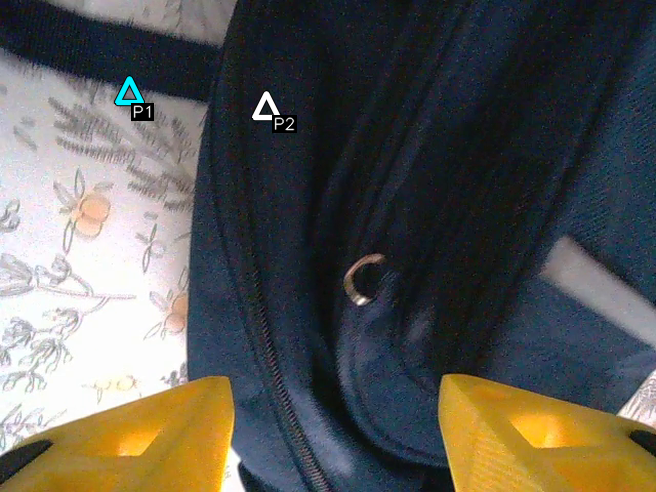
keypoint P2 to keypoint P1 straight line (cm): 7.6
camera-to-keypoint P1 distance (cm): 16.0
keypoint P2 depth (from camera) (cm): 12.1
